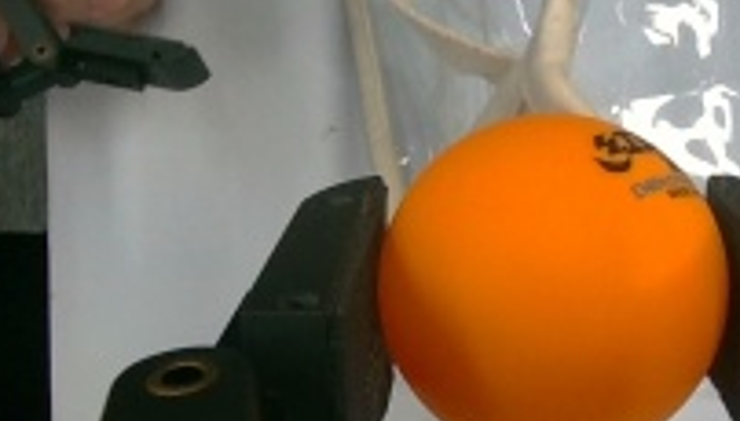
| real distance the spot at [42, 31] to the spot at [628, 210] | 9.2 in. |
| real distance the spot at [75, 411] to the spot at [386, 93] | 7.4 in. |
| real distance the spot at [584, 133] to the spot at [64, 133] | 13.2 in. |
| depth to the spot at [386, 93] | 13.8 in. |
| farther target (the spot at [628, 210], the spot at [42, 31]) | The spot at [42, 31]. |
